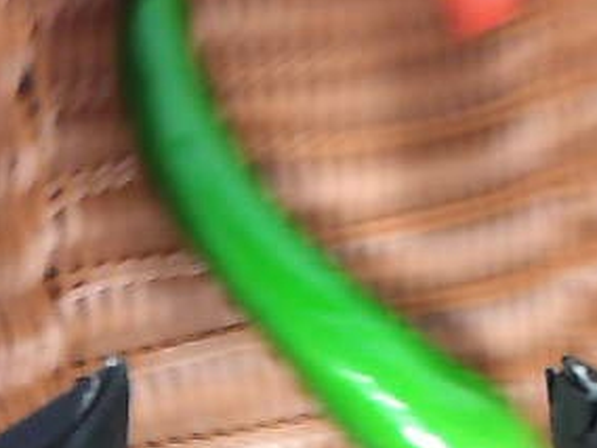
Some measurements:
**Question:** How far away does the point at x=198, y=184 sit from the point where this was shot in mm?
**Answer:** 205mm

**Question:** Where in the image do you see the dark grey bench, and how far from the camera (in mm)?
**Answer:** I can't spot any dark grey bench.

**Question:** Find a slim green pepper. Give the pixel, then the depth in mm.
**Answer:** x=297, y=284, 198mm

**Question:** Depth reading at the point at x=457, y=234 in mm?
**Answer:** 235mm

